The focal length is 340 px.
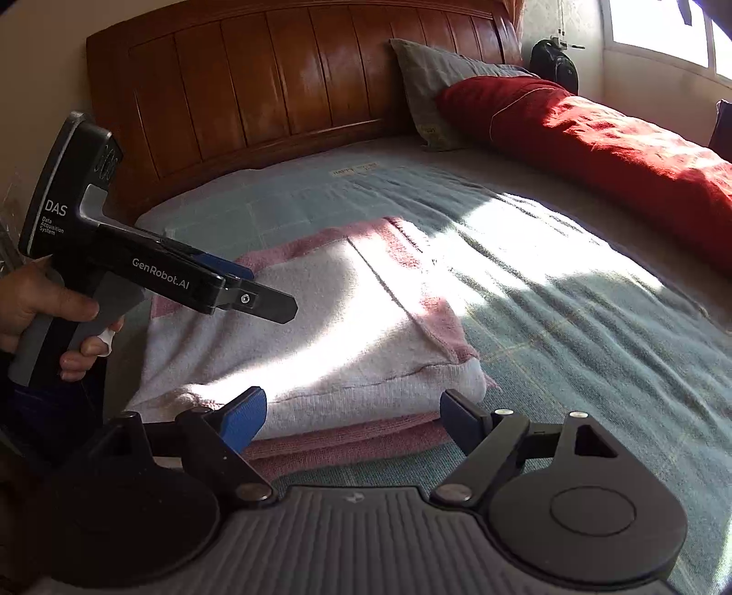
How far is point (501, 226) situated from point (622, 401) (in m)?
0.285

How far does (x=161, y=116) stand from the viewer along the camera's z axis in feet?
2.088

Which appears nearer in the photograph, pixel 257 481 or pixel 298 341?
pixel 257 481

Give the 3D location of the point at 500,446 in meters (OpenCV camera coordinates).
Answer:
(0.035, 0.032, 0.073)

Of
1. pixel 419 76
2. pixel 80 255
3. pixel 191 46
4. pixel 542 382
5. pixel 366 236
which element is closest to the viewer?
pixel 80 255

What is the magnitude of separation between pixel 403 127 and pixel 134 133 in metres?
0.770

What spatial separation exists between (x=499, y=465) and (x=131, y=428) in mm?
89

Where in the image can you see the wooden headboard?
[284, 78]

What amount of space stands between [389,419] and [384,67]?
1015mm

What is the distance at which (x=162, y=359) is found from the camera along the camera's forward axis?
0.241 meters

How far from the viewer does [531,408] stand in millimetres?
208

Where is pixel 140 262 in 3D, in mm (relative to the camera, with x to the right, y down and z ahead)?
(-105, -26, 142)

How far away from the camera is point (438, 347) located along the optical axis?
0.666 feet

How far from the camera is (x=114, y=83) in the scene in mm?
534

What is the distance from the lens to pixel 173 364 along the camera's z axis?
22.3 cm

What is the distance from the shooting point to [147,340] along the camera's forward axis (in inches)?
10.23

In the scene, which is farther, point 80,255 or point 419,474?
point 419,474

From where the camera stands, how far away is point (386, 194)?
1.764ft
